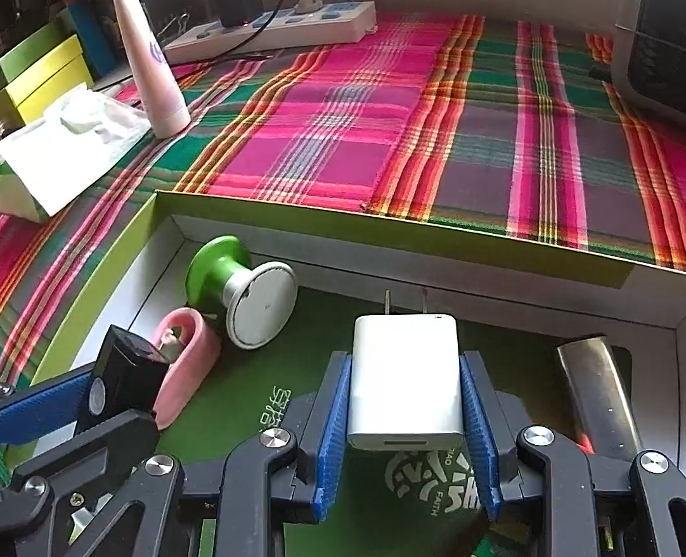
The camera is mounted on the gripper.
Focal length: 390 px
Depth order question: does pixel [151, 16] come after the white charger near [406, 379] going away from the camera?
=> yes
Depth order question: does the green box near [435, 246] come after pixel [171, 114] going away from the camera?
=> no
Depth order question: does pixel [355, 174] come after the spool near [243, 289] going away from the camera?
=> yes
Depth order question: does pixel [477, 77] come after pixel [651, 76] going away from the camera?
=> yes
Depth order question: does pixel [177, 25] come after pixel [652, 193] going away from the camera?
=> yes
